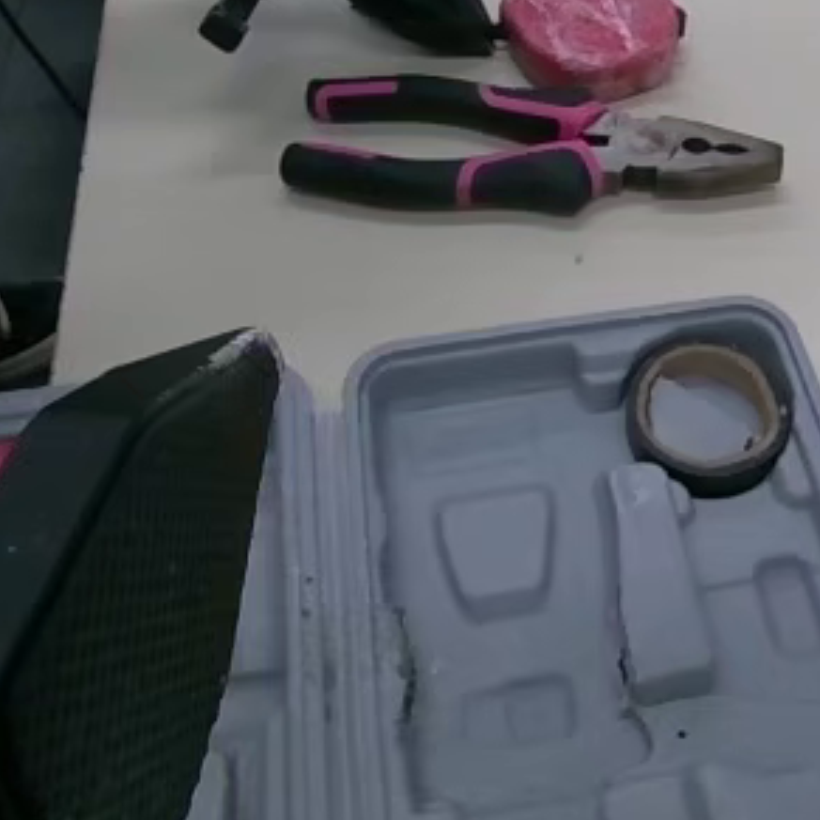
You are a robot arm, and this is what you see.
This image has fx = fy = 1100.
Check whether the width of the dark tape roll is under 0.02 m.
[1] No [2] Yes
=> 1
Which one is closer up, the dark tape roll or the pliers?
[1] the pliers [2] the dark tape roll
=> 2
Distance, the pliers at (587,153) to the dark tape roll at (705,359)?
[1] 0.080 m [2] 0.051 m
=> 1
